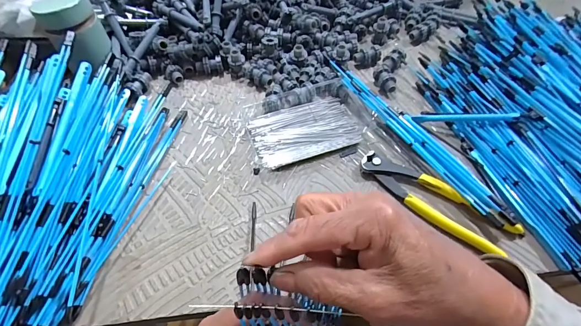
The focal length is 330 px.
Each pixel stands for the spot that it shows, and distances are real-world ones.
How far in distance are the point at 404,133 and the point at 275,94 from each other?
169mm

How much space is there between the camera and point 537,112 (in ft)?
1.212

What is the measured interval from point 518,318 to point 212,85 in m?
0.431

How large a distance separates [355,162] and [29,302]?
0.333 m

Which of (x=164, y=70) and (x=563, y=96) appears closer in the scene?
(x=563, y=96)

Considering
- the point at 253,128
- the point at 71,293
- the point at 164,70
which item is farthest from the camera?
the point at 164,70

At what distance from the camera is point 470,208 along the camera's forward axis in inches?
13.53

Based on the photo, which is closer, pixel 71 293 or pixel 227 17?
pixel 71 293

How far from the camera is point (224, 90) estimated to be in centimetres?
47.4

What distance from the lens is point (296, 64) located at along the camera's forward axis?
47.0cm

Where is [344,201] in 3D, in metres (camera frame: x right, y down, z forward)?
(0.032, 0.023, 0.198)

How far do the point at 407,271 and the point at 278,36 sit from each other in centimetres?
40.5

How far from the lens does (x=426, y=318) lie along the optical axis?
16.5cm

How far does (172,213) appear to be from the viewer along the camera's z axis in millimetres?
361

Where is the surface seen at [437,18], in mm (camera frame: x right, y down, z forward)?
(229, -225, 520)

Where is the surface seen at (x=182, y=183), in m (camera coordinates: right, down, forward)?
(-0.124, 0.023, 0.384)

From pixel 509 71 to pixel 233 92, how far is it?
1.156 ft

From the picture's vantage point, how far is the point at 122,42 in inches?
18.45

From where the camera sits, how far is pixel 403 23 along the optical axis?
53.4 centimetres

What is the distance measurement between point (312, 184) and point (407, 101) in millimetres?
184

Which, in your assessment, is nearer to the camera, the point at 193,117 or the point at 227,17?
the point at 193,117

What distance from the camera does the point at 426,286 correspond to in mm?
162

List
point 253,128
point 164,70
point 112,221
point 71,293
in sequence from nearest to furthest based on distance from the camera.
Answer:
point 71,293
point 112,221
point 253,128
point 164,70
